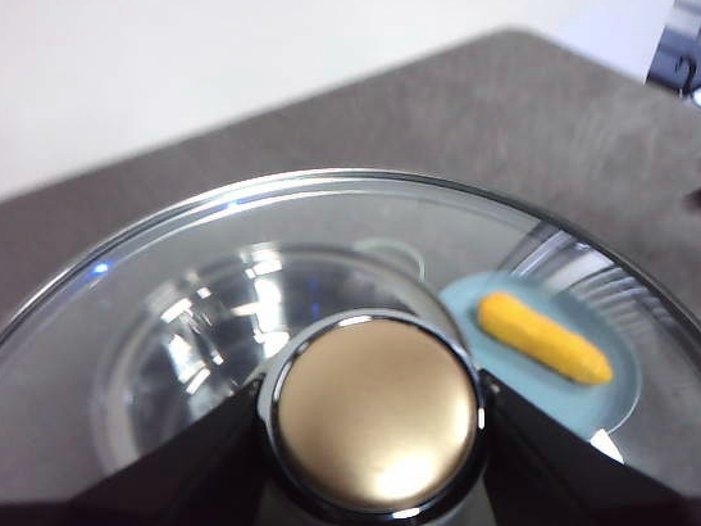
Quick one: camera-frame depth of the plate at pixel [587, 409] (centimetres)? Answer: 52.2 centimetres
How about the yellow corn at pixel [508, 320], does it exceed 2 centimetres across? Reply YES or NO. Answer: YES
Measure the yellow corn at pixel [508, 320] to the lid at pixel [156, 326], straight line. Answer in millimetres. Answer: 428 millimetres
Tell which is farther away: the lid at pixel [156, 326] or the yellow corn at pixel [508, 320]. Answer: The yellow corn
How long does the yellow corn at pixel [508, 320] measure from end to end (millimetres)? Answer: 136 millimetres
